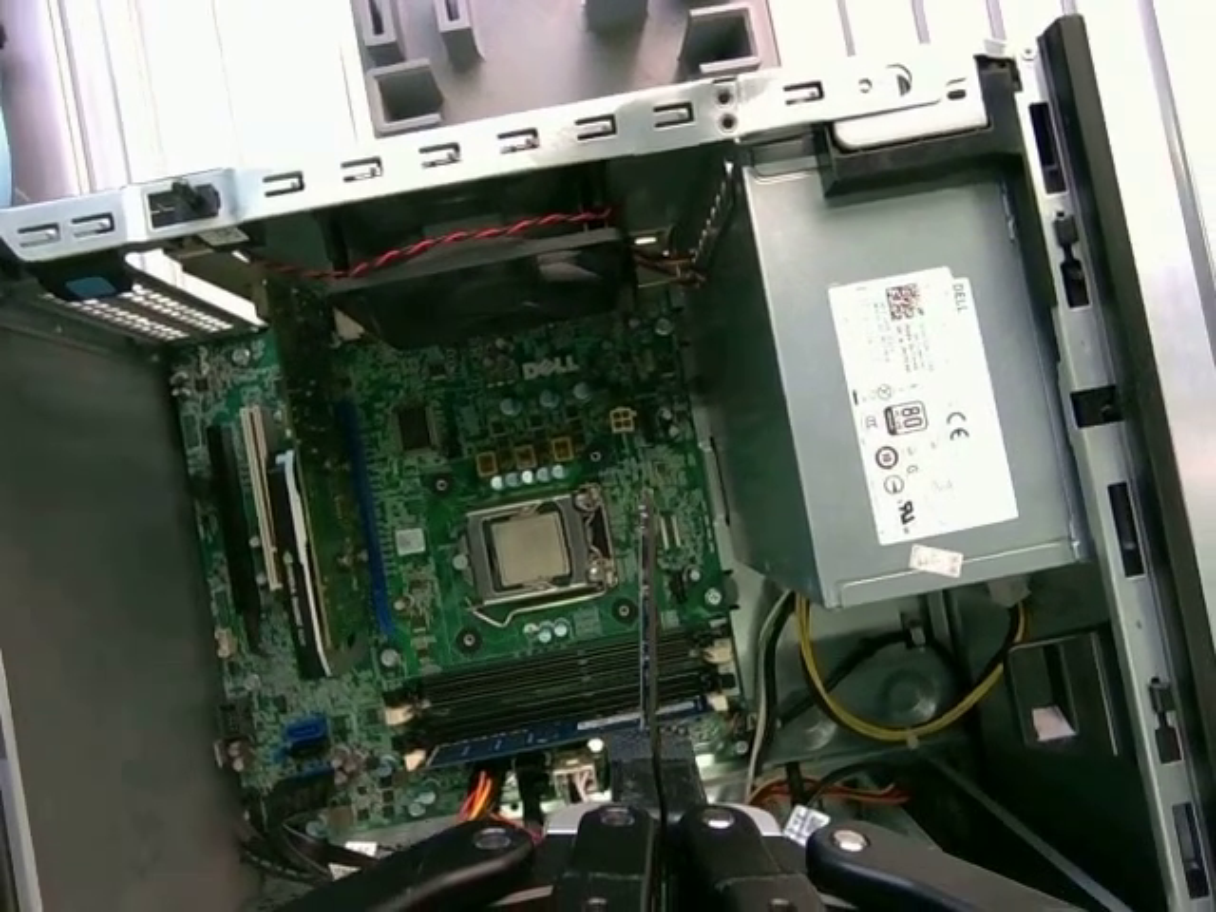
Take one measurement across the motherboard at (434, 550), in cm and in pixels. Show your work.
True span ≈ 24.3 cm
Edges: (206, 578), (712, 517)
Apparent span = √((712 - 206)² + (578 - 517)²) = 510 px
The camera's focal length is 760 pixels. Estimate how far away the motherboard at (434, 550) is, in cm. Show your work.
Distance from the camera = focal length × true span / apparent span = 760 × 24.3 / 510 = 36.2 cm
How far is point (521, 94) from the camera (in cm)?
37.8
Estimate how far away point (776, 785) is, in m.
0.335
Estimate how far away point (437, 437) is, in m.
0.362
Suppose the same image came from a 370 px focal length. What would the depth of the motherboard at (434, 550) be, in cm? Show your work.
Distance from the camera = focal length × true span / apparent span = 370 × 24.3 / 510 = 17.6 cm
